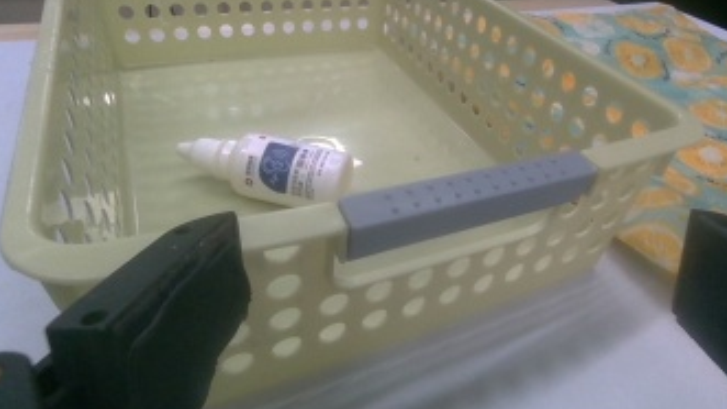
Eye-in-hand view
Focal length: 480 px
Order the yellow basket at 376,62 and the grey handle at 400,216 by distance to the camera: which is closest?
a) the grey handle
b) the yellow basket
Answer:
a
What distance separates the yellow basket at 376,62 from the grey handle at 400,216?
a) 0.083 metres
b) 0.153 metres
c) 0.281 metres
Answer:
c
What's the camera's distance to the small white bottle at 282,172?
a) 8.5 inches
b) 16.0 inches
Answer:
a
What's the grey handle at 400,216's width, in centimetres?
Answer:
1.4 centimetres
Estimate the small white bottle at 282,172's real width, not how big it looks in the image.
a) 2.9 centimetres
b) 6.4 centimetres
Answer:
a
